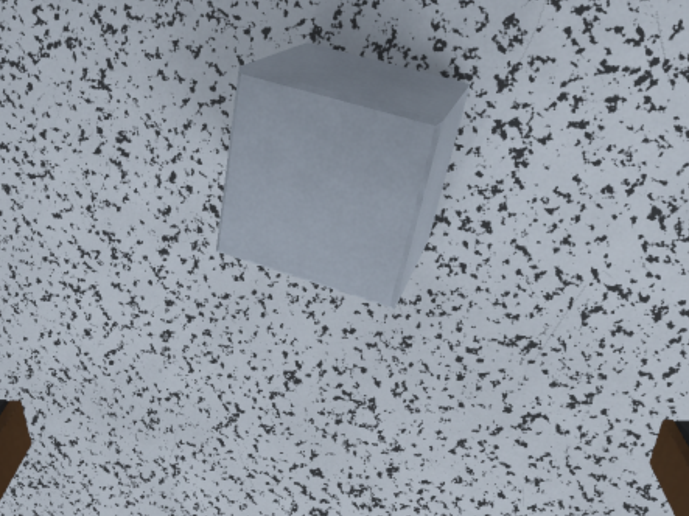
Is the cube near (336, 168) in excess of 90 millimeters from the lens?
yep
So is the spot at pixel (568, 460) further from the camera than 270 millimeters, would you say?
nope
How far is the spot at pixel (34, 201) from me, looking through this camera?
Along the camera's viewing axis, the spot at pixel (34, 201) is 199 millimeters out.
For my depth test, please say which of the spot at pixel (142, 204) and the spot at pixel (650, 325) is the farther object.
Comparing the spot at pixel (650, 325) and the spot at pixel (142, 204), the more distant object is the spot at pixel (142, 204).
Which has the larger depth value, the spot at pixel (475, 364) or the spot at pixel (258, 122)?
Depth comparison of the spot at pixel (475, 364) and the spot at pixel (258, 122): the farther is the spot at pixel (475, 364).
Need depth of the spot at pixel (419, 361) from the camera.
The distance between the lens and the spot at pixel (419, 361) is 183 millimeters.
Estimate the true distance between the spot at pixel (475, 364) and the spot at pixel (419, 361).
The 3D distance between the spot at pixel (475, 364) and the spot at pixel (419, 361) comes to 14 millimeters.
